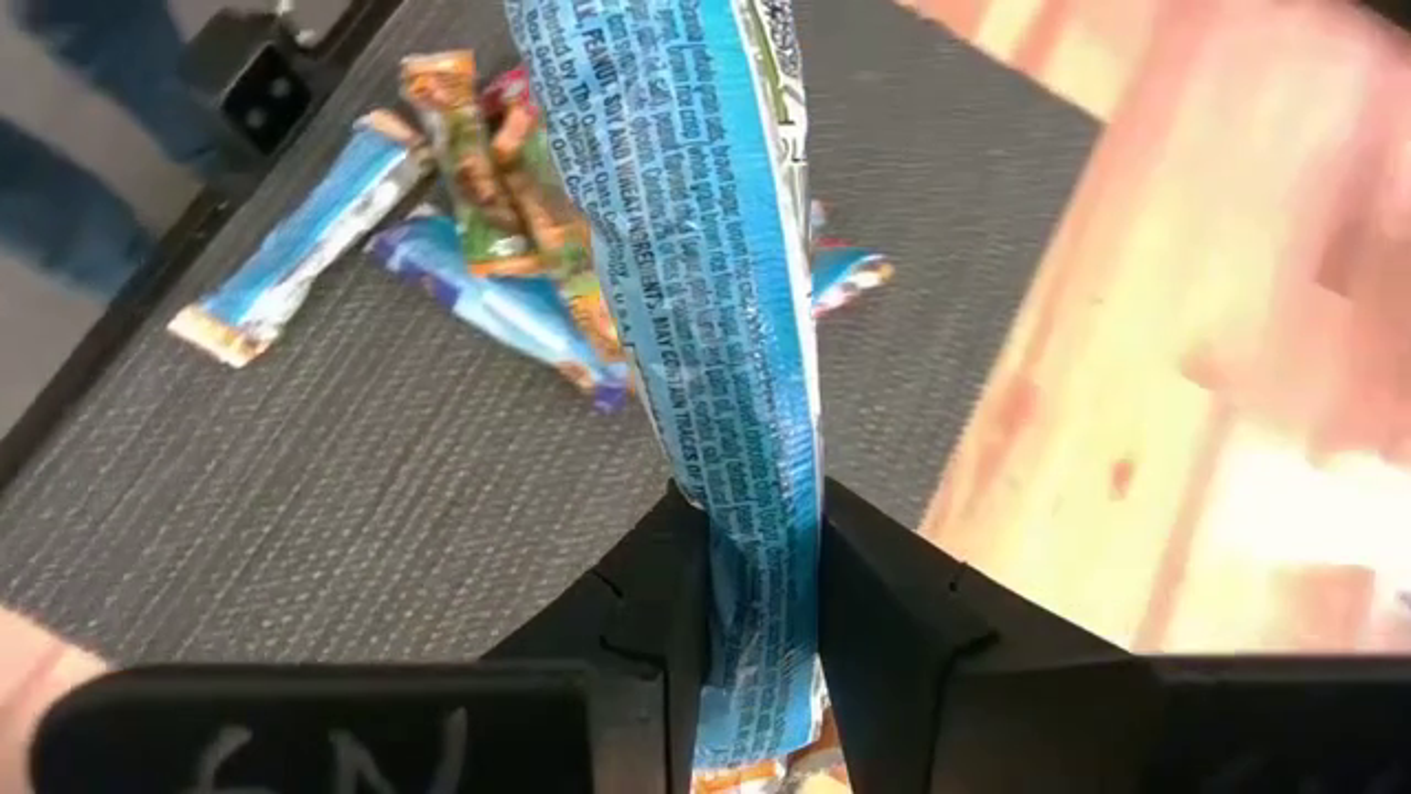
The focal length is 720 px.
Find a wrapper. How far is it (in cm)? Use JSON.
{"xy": [232, 323], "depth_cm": 30.6}
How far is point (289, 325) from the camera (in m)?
0.326
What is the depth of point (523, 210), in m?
0.312
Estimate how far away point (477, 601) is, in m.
0.315
